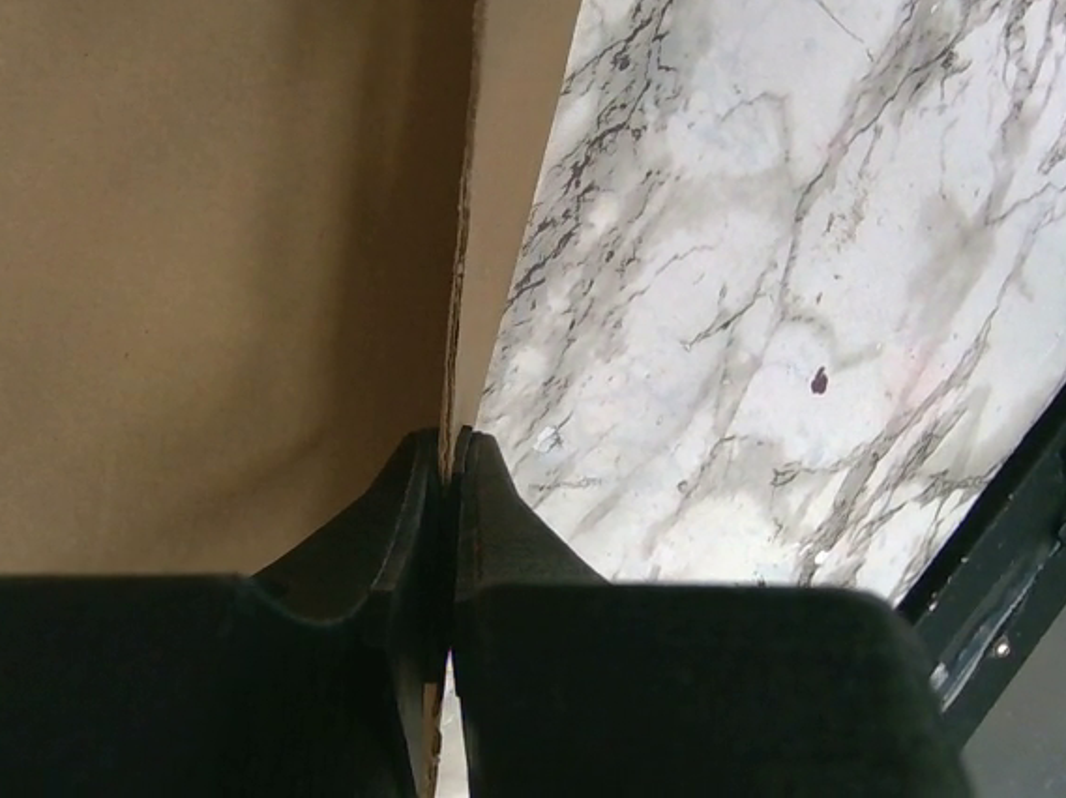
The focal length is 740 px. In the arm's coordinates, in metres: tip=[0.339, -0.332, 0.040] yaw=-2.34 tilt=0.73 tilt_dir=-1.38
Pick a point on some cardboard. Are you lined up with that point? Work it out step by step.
Cardboard: pixel (171, 132)
Going straight down, the gripper lands at: (415, 419)
Offset right in the image ≈ -0.045 m
Offset up in the image ≈ 0.062 m
Image right, in the arm's axes = (cos(yaw), sin(yaw)) = (cos(-2.34), sin(-2.34)) = (-0.696, -0.718)
Image up, in the arm's axes = (-sin(yaw), cos(yaw)) = (0.718, -0.696)
Move = offset right × image right + offset up × image up = -0.045 × (-0.696, -0.718) + 0.062 × (0.718, -0.696) = (0.076, -0.011) m
New position = tip + move = (0.339, -0.332) + (0.076, -0.011) = (0.415, -0.343) m
Length of the move = √(0.076² + (-0.011)²) = 0.077 m
Lined up (within 0.02 m)? 0.077 ≥ 0.02, so no
